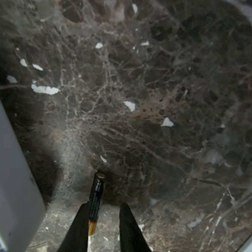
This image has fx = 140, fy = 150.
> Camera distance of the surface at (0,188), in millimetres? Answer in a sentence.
From where the picture was taken, the surface at (0,188) is about 60 mm away.
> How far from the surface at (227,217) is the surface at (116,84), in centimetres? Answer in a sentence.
The Euclidean distance from the surface at (116,84) to the surface at (227,217) measures 12.8 cm.
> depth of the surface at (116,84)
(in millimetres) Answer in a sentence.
From where the picture was taken, the surface at (116,84) is about 94 mm away.
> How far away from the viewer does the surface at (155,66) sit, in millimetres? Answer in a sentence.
The surface at (155,66) has a depth from the camera of 97 mm.
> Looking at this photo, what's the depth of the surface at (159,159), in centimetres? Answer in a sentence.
Along the camera's viewing axis, the surface at (159,159) is 10.7 cm out.
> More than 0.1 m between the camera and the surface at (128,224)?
no
